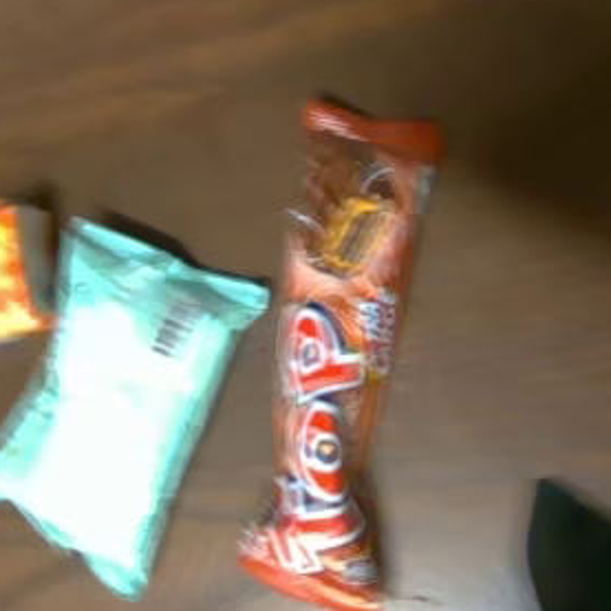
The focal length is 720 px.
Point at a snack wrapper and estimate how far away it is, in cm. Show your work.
Location: (376, 157)
Edges: (308, 601), (371, 120)
Size in the image = √((371 - 308)² + (601 - 120)²) = 485 px
Physical size ≈ 17.3 cm
Distance from the camera = focal length × physical size / size in the image = 720 × 17.3 / 485 = 25.7 cm
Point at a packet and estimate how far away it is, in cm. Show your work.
Location: (87, 455)
Edges: (50, 540), (172, 257)
Size in the image = √((172 - 50)² + (540 - 257)²) = 308 px
Physical size ≈ 12.1 cm
Distance from the camera = focal length × physical size / size in the image = 720 × 12.1 / 308 = 28.3 cm
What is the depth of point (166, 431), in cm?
26.8
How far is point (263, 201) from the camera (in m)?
0.284
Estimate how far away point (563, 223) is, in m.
0.239
